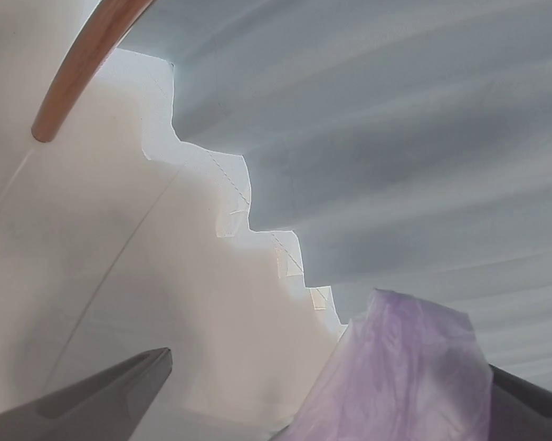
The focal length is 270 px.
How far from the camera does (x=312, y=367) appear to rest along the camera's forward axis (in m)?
0.619

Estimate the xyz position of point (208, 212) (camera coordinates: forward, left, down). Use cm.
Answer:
(44.2, 11.0, -1.3)

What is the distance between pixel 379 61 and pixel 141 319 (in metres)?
0.405

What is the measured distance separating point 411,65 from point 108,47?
11.76 inches

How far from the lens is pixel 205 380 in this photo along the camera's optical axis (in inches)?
14.34

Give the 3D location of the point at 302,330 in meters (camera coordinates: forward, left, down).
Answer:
(0.620, -0.061, 0.260)

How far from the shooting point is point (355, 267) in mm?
544

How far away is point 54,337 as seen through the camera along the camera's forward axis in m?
0.213

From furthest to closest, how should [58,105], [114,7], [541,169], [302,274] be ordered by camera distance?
[302,274]
[541,169]
[58,105]
[114,7]

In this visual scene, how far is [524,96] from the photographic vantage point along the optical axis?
0.844 feet

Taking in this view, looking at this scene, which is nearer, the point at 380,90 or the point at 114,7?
the point at 114,7

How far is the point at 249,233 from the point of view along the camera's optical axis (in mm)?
524

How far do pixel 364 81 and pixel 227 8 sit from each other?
0.186m

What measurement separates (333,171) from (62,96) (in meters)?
0.349

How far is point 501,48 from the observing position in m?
0.222

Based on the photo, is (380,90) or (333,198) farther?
(333,198)

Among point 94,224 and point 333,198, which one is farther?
point 333,198

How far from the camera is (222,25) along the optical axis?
0.304 m

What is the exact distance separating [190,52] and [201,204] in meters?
0.231

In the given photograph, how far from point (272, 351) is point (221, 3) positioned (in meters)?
0.567

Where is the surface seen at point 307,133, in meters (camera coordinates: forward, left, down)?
(0.406, -0.048, -0.134)

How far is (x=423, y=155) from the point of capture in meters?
0.336

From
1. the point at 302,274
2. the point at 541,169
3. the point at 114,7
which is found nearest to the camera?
the point at 114,7
